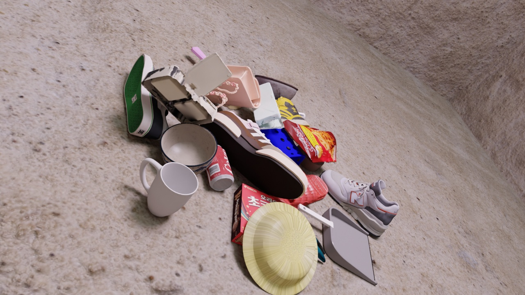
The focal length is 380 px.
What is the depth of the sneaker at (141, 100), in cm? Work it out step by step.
Edge pixels: (143, 54), (152, 139)
Actual span across the view ≈ 19.2 cm
Span in pixels = √((152 - 143)² + (139 - 54)²) = 85 px
Depth = focal length × actual span / span in pixels = 380 × 19.2 / 85 = 85.8 cm
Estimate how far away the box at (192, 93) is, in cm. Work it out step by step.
Edge pixels: (145, 76), (231, 76)
Actual span across the view ≈ 17.2 cm
Span in pixels = 231 - 145 = 86 px
Depth = focal length × actual span / span in pixels = 380 × 17.2 / 86 = 76.0 cm
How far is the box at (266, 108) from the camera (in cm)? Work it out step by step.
Edge pixels: (259, 84), (273, 128)
Actual span across the view ≈ 12.4 cm
Span in pixels = √((273 - 259)² + (128 - 84)²) = 46 px
Depth = focal length × actual span / span in pixels = 380 × 12.4 / 46 = 102.4 cm
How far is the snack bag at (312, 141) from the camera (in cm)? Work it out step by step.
Edge pixels: (284, 127), (336, 142)
Actual span across the view ≈ 15.1 cm
Span in pixels = √((336 - 284)² + (142 - 127)²) = 54 px
Depth = focal length × actual span / span in pixels = 380 × 15.1 / 54 = 106.3 cm
